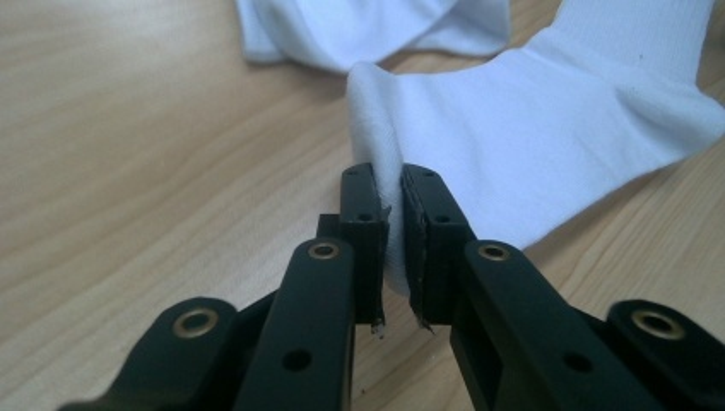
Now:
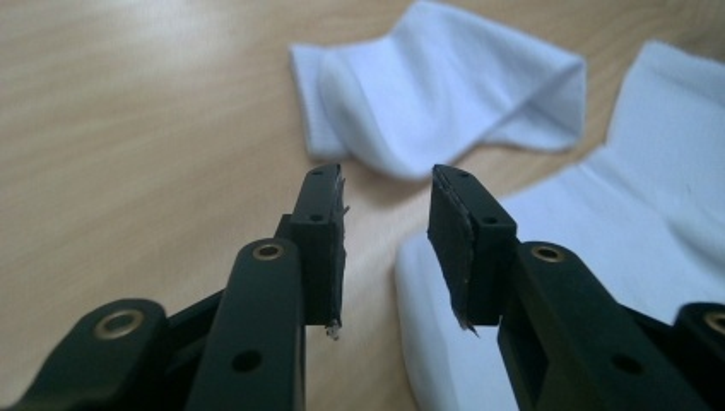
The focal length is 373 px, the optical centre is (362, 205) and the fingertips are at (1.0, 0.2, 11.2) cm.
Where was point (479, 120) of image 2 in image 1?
[410, 26]
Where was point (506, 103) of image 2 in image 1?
[436, 10]
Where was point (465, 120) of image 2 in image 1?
[396, 25]
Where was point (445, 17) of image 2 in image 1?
out of view
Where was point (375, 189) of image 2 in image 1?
[310, 88]
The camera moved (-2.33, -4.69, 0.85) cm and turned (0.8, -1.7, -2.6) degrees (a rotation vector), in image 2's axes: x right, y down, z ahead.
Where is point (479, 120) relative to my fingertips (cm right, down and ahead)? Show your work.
Same point in image 1: (410, 26)
Lens distortion: small
With the camera's turn undone = (410, 26) rotated by (-0.8, 1.7, 2.6) degrees = (429, 34)
Disparity in y = 34 − 120 = -86 px
Pixels from centre = 34 − 205 = -171 px
Depth = (focal length × move down − pixels from centre × move ahead) ÷ disparity = (373 × (-4.69) − (-171) × 0.85) ÷ (-86) = (-1749.37 − (-145.35)) ÷ (-86) = -1604.02 ÷ (-86) = 18.7 cm
Right of the camera = (x − centre x) × depth ÷ focal length = (479 − 362) × 18.7 ÷ 373 = 5.9 cm
Down from the camera = (y − centre y) × depth ÷ focal length = (120 − 205) × 18.7 ÷ 373 = -4.3 cm
Offset = (right, down, depth) − fingertips = (5.9, -4.3, 18.7) − (1.0, 0.2, 11.2) = (4.9, -4.5, 7.5) cm
Between the fingers? no
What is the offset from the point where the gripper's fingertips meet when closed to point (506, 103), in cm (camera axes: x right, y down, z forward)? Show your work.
Same point in image 1: (436, 10)
Lens distortion: small
With the camera's turn undone = (436, 10) rotated by (-0.8, 1.7, 2.6) degrees = (456, 19)
Disparity in y = 19 − 103 = -84 px
Pixels from centre = 19 − 205 = -186 px
Depth = (focal length × move down − pixels from centre × move ahead) ÷ disparity = (373 × (-4.69) − (-186) × 0.85) ÷ (-84) = (-1749.37 − (-158.1)) ÷ (-84) = -1591.27 ÷ (-84) = 18.9 cm
Right of the camera = (x − centre x) × depth ÷ focal length = (506 − 362) × 18.9 ÷ 373 = 7.3 cm
Down from the camera = (y − centre y) × depth ÷ focal length = (103 − 205) × 18.9 ÷ 373 = -5.2 cm
Offset = (right, down, depth) − fingertips = (7.3, -5.2, 18.9) − (1.0, 0.2, 11.2) = (6.3, -5.4, 7.7) cm
Between the fingers? no
